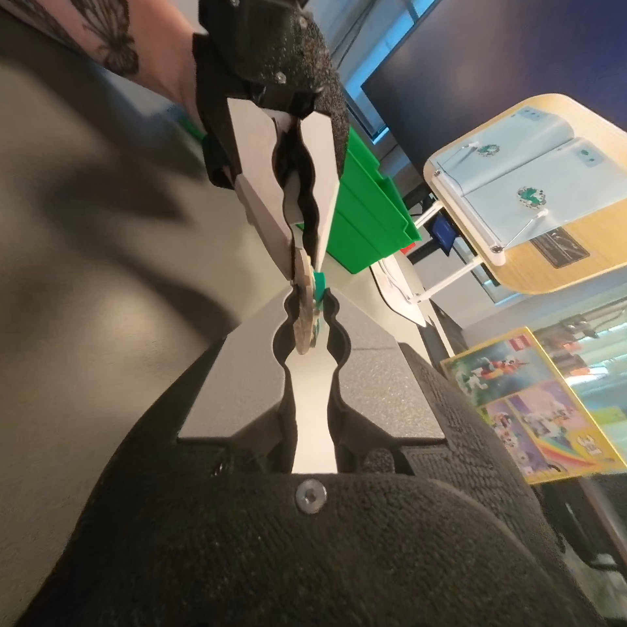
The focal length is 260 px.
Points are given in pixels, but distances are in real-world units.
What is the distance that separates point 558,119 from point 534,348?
360 mm

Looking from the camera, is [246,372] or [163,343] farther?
[163,343]

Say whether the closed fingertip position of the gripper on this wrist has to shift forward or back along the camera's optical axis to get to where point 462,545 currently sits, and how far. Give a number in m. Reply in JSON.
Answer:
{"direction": "back", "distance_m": 0.109}

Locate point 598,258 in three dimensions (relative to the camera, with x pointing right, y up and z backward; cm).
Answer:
(36.3, 7.0, -33.5)

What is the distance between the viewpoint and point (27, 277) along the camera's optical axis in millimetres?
112

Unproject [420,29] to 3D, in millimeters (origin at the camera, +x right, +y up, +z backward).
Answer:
(399, 1055, -978)

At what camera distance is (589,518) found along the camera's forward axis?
1.791m

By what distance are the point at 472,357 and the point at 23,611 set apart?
504 millimetres

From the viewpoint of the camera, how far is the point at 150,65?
187 millimetres

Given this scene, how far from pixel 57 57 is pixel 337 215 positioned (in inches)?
10.01

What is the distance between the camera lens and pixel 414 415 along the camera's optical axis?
6.9cm

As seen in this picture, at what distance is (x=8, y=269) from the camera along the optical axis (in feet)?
0.357

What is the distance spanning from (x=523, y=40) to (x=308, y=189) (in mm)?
1514

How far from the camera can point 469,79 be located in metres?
1.090

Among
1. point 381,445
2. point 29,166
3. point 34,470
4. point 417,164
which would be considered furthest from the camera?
point 417,164

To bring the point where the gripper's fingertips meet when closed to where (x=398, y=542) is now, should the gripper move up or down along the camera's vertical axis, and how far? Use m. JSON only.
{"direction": "down", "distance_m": 0.052}

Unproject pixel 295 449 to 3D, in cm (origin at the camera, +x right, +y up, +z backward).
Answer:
(-1.1, -8.5, -16.5)

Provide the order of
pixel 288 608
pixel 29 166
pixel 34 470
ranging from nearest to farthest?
1. pixel 288 608
2. pixel 34 470
3. pixel 29 166

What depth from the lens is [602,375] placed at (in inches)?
187.24

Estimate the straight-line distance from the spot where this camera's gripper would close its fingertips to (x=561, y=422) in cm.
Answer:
40.1

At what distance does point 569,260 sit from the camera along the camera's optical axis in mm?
349

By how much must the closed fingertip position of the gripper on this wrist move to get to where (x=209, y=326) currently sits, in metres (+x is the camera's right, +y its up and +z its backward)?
(-0.065, -0.022, -0.012)

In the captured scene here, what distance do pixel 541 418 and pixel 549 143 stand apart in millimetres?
416

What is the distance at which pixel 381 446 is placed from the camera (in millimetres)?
64

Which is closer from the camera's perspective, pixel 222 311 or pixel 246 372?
pixel 246 372

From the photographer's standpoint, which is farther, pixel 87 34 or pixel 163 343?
pixel 87 34

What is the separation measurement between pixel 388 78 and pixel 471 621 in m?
1.482
